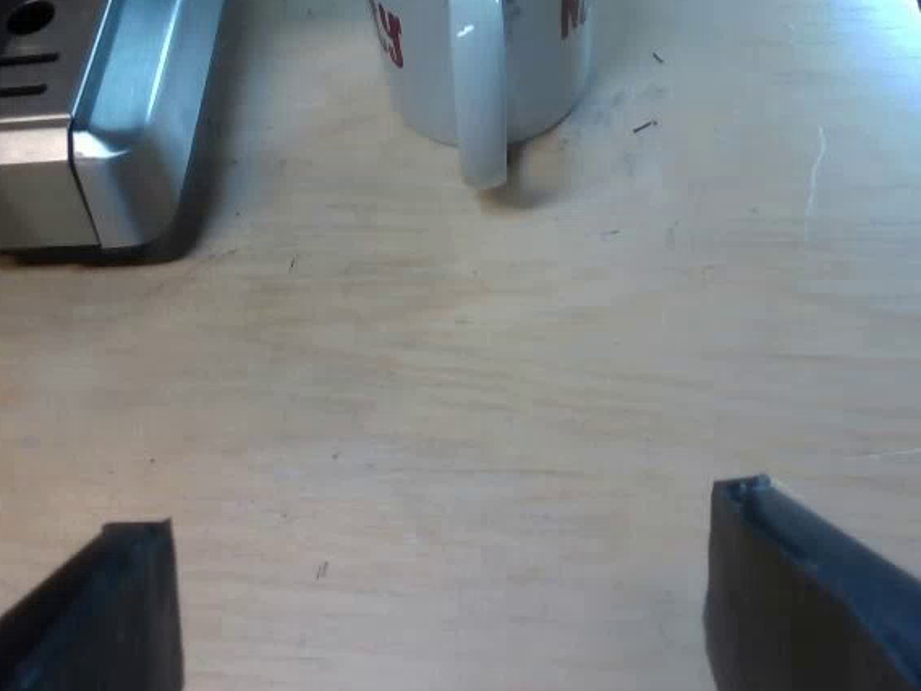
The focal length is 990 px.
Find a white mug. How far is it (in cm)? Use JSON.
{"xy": [484, 41], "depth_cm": 29.8}
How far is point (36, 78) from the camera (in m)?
0.344
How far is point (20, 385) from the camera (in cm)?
34.4
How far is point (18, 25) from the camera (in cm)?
37.0
